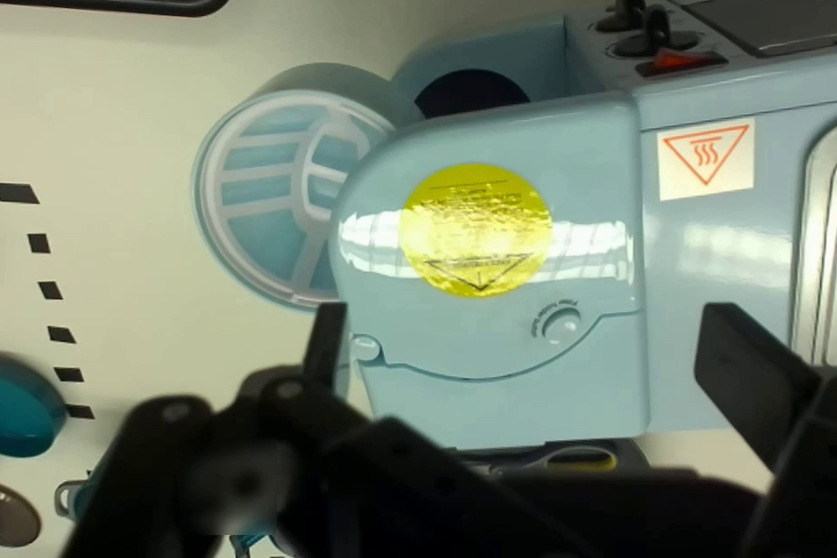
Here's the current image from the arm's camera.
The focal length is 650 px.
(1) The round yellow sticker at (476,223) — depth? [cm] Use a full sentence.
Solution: The round yellow sticker at (476,223) has a depth from the camera of 27.7 centimetres.
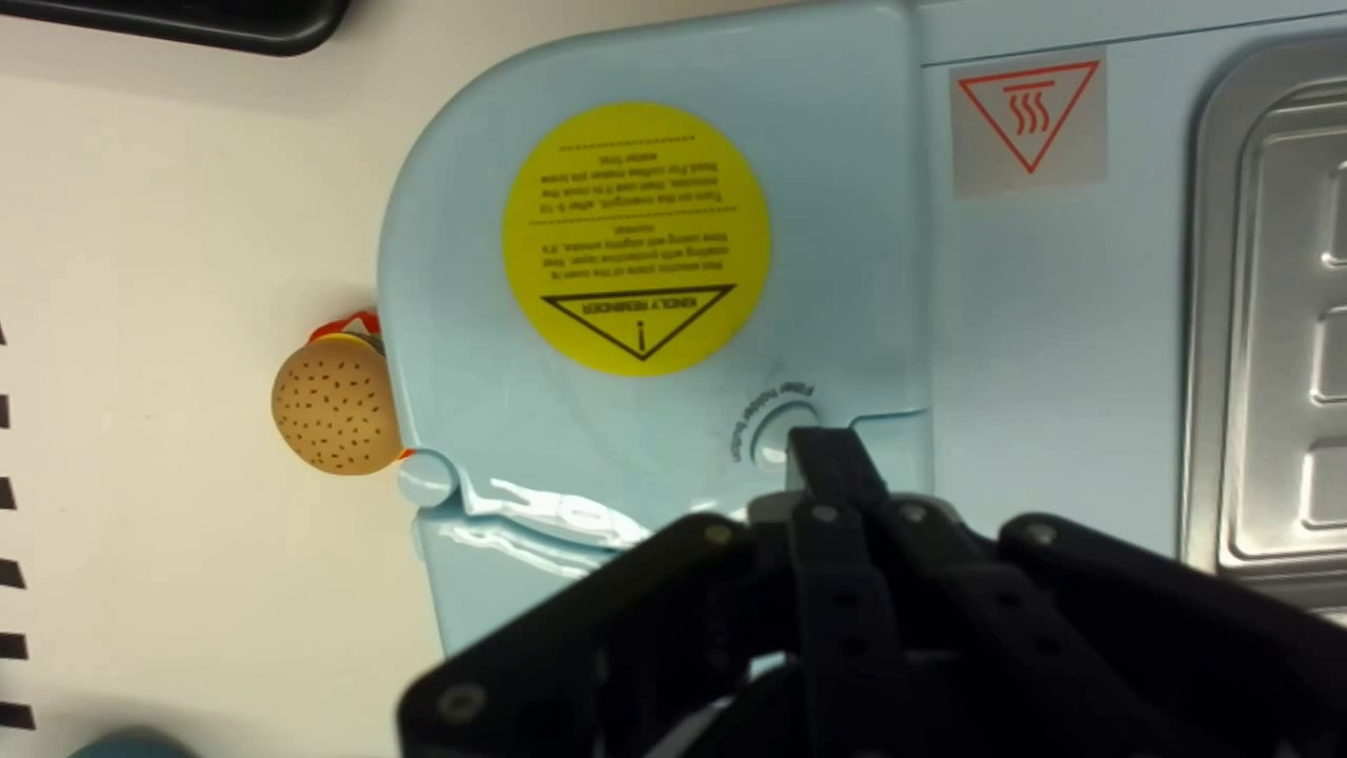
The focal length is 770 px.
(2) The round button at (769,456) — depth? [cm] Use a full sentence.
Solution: The round button at (769,456) has a depth from the camera of 19.3 centimetres.
